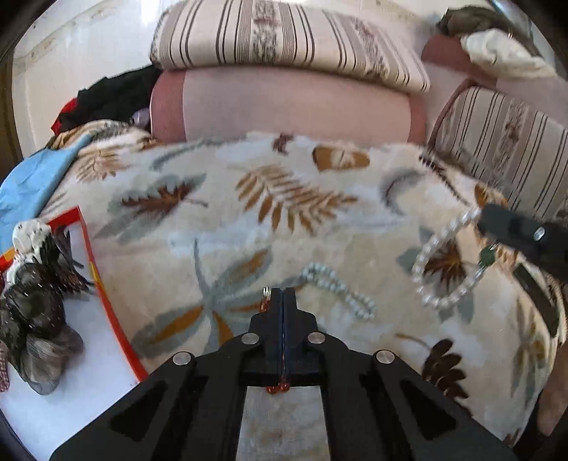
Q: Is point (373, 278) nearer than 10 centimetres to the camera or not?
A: no
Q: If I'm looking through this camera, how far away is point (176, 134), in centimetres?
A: The camera is 44.0 centimetres from point (176, 134).
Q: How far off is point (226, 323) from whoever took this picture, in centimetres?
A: Roughly 15.0 centimetres.
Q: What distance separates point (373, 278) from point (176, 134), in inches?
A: Close to 19.7 inches.
